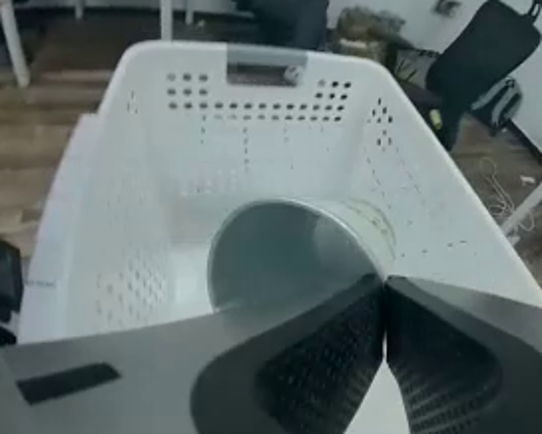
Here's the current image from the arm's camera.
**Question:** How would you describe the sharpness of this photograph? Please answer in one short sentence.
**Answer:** The photograph is somewhat soft and lacks fine detail.

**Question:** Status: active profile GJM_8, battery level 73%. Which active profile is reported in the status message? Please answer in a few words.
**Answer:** GJM_8

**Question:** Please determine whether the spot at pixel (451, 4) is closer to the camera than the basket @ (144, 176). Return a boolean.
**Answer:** false

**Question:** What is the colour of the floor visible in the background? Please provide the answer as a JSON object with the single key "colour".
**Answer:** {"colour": "brown"}

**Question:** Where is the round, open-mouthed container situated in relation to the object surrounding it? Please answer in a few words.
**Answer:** Inside the basket

